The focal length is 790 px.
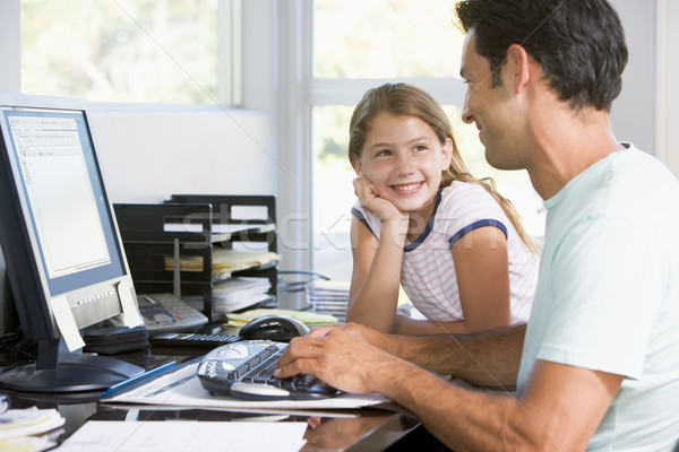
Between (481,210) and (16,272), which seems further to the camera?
(481,210)

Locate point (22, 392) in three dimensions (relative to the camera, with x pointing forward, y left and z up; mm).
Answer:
(1212, 488, -257)

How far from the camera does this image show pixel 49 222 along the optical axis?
4.04 ft

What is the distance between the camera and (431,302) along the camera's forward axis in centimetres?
187

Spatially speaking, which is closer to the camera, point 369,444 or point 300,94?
point 369,444

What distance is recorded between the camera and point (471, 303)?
65.7 inches

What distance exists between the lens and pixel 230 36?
3.22m

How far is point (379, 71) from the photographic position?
3.32m

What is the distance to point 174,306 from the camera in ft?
6.13

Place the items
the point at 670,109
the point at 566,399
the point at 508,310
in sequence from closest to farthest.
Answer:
1. the point at 566,399
2. the point at 508,310
3. the point at 670,109

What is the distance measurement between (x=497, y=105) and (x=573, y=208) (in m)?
0.24

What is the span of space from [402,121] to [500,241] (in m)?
0.37

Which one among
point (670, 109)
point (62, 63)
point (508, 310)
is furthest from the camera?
point (670, 109)

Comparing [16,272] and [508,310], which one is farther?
[508,310]

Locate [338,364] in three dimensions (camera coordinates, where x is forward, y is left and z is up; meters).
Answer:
(1.16, 0.00, -0.20)

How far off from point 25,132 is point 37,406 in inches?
16.4

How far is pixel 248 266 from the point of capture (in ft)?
7.18

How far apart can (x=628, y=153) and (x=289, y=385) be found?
1.88 feet

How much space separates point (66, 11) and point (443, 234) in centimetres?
120

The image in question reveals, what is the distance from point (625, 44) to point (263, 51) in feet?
7.23

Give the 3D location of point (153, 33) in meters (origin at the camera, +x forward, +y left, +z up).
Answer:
(2.67, 0.63, 0.65)

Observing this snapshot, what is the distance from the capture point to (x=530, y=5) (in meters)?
1.16

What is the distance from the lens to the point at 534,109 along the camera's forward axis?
115cm
